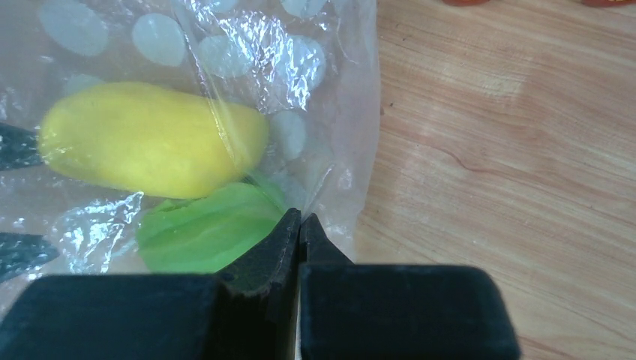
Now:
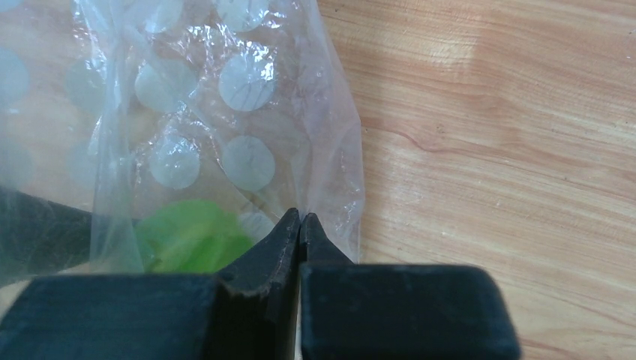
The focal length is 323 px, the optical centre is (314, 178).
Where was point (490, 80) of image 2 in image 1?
[533, 114]
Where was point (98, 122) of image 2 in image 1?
hidden
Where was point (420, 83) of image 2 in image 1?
[470, 110]
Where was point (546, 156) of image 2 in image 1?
[575, 185]
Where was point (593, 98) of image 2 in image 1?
[626, 139]
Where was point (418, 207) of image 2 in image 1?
[455, 217]
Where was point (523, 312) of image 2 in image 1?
[537, 318]
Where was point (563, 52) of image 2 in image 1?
[604, 96]
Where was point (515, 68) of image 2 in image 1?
[558, 106]
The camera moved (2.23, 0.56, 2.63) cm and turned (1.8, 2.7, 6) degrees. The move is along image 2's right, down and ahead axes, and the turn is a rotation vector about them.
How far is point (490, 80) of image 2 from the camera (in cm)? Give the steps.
Match in image 1: (533, 114)
Lens distortion: small
With the camera's turn undone = (533, 114) rotated by (-1.8, -2.7, -6) degrees = (503, 105)
Shift in y = 105 - 80 = 25 px
Pixels from centre = 105 - 178 = -73 px
Depth = (focal length · move down - pixels from centre · move ahead) / shift = (323 · 0.56 - (-73) · 2.63) / 25 = (180.88 - (-191.99)) / 25 = 372.87 / 25 = 14.9 cm
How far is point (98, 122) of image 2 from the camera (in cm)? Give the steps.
Match in image 1: hidden, so can't triangulate
Depth by eye ≈ 18.2 cm
